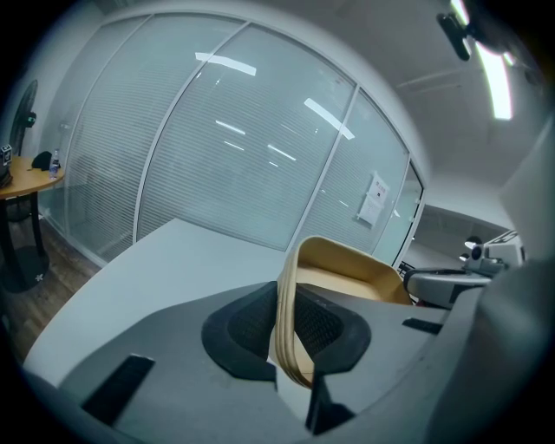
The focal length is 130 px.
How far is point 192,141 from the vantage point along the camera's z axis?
0.61 m

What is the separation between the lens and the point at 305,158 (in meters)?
0.83

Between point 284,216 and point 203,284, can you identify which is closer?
point 203,284

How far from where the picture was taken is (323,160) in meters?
0.88

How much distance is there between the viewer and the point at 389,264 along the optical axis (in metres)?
1.60

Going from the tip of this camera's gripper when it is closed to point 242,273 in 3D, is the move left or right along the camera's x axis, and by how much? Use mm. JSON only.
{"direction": "left", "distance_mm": 167}

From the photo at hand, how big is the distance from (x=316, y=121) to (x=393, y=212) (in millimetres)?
1353

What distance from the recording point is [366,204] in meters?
1.10

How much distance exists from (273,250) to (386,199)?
129.9 cm

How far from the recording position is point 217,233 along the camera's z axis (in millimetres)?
774

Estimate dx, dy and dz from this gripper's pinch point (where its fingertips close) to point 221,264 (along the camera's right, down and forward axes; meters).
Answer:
(-0.257, 0.134, 0.412)

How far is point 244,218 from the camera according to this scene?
0.83 metres

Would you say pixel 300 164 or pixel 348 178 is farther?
pixel 348 178

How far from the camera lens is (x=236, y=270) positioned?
20.95 inches

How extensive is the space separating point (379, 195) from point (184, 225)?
1.66 m

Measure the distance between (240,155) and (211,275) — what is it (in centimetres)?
65.7

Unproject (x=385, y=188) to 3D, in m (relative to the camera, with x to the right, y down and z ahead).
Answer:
(1.110, -0.337, 1.133)

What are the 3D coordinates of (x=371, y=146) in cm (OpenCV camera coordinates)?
(84.1, -68.3, 95.4)

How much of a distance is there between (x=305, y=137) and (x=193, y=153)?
715 millimetres

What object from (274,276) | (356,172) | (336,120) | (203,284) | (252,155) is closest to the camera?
(203,284)

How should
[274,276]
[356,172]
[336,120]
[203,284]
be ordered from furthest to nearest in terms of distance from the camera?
[356,172]
[336,120]
[274,276]
[203,284]

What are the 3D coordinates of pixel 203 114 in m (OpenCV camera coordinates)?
(-0.447, -0.629, 0.577)

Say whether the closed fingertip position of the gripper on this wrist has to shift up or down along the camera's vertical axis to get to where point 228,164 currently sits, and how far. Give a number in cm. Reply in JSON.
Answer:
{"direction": "up", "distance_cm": 38.8}

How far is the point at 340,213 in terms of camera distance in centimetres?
104.2

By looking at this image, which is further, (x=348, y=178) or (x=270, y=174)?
(x=348, y=178)

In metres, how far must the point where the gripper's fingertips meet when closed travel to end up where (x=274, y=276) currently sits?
0.55

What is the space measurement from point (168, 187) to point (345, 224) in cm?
135.2
